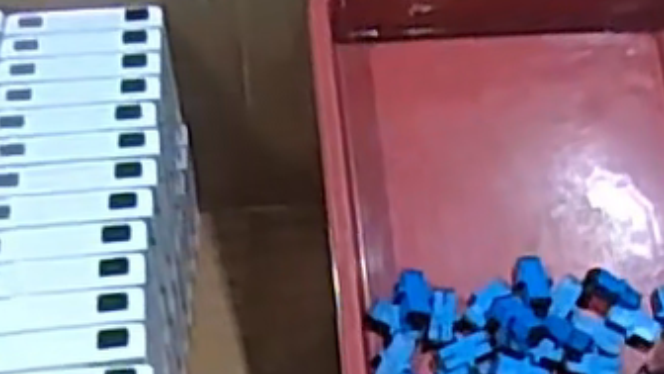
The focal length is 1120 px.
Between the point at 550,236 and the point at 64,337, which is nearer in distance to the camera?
the point at 64,337

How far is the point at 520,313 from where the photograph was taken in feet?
1.961

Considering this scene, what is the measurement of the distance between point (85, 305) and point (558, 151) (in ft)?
0.992

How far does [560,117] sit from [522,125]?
1.30 inches

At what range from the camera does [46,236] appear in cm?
54.5

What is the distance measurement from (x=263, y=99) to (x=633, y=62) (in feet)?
0.762

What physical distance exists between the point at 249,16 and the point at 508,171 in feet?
0.579

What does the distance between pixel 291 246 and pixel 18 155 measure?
0.711ft

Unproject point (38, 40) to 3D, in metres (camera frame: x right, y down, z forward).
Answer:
(-0.160, -0.080, 0.652)

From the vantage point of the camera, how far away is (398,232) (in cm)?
63.8

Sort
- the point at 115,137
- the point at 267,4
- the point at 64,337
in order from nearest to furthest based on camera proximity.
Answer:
the point at 64,337 → the point at 115,137 → the point at 267,4

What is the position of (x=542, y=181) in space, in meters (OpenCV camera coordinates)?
(0.124, -0.004, 0.655)

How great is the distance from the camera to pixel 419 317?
60.4cm

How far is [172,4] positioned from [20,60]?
0.094 m

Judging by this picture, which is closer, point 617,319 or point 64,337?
point 64,337

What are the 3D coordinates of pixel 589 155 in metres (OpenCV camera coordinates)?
(0.157, -0.020, 0.672)

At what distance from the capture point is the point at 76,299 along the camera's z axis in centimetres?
51.4

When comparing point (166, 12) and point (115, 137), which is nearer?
point (115, 137)

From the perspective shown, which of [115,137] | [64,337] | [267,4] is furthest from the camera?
[267,4]

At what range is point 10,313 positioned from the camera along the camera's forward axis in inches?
20.18

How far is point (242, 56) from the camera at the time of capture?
0.695 metres

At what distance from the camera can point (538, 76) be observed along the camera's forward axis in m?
0.684

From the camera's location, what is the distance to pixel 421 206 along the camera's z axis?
0.645 meters
